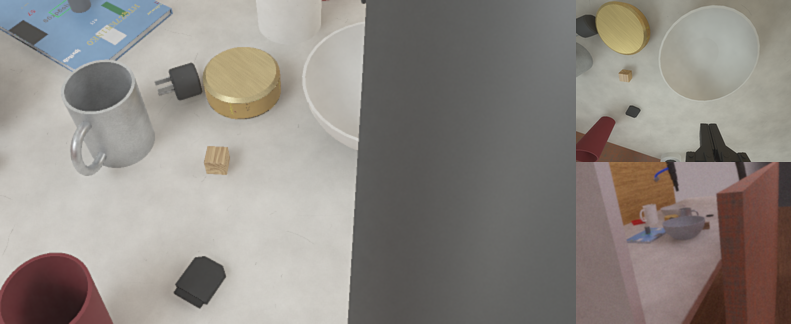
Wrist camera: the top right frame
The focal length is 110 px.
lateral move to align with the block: Left: 16.2 cm
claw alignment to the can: Left: 13.3 cm; up: 11.2 cm
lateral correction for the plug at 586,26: Left: 19.0 cm
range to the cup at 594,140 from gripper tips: 31.3 cm
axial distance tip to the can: 10.7 cm
